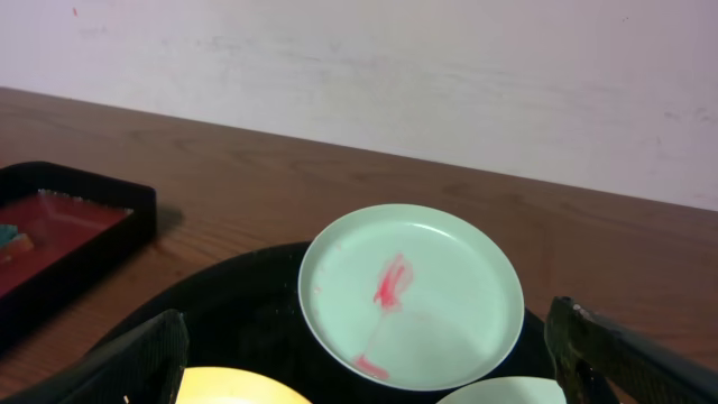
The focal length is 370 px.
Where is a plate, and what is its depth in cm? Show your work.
Pixel: (410, 287)
Edge pixels: (300, 297), (522, 297)
Span in the image = 522 − 300 = 222 px
Real span ≈ 17.9 cm
Depth = focal length × real span / span in the image = 370 × 17.9 / 222 = 29.8 cm
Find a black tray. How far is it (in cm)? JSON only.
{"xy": [236, 299], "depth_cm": 30.8}
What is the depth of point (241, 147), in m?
0.59
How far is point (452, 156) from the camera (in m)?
0.61
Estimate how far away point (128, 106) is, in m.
0.69
